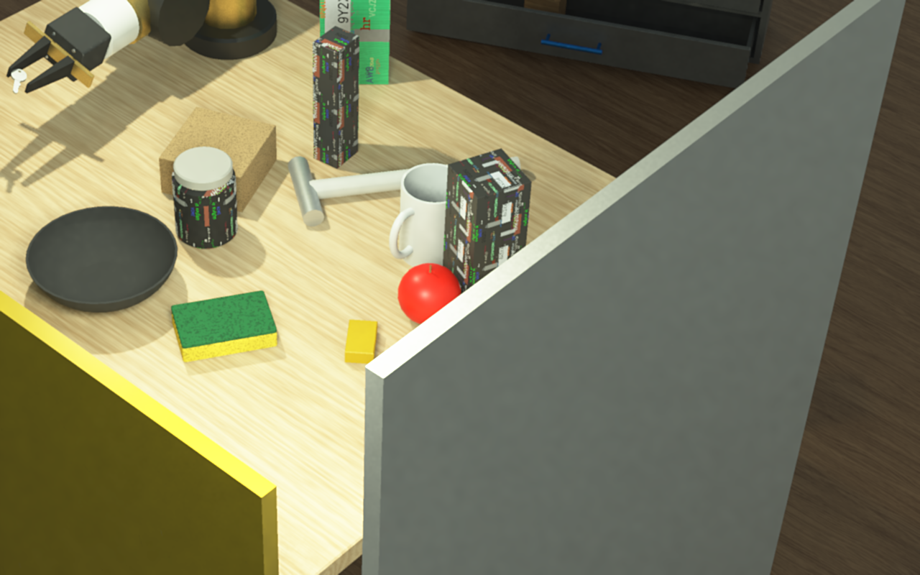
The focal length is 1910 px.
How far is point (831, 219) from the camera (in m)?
2.202
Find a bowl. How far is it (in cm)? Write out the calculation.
Position in the image: (101, 258)
Endpoints: (25, 259), (176, 259)
Span in the image = 176 − 25 = 151 px
True span ≈ 17.6 cm
Distance from the camera = focal length × true span ÷ span in the image = 1910 × 17.6 ÷ 151 = 222.6 cm
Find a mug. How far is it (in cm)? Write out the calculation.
Position in the image: (421, 215)
Endpoints: (415, 265), (420, 165)
Span in the image = √((420 − 415)² + (265 − 165)²) = 100 px
True span ≈ 12.3 cm
Distance from the camera = focal length × true span ÷ span in the image = 1910 × 12.3 ÷ 100 = 234.9 cm
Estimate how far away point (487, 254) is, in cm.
221.8
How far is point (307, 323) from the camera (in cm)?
225.2
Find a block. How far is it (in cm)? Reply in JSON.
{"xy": [361, 341], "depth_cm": 220.6}
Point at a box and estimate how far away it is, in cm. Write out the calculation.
Position in the image: (484, 215)
Endpoints: (444, 219), (528, 223)
Span in the image = √((528 − 444)² + (223 − 219)²) = 84 px
True span ≈ 9.9 cm
Distance from the camera = focal length × true span ÷ span in the image = 1910 × 9.9 ÷ 84 = 225.1 cm
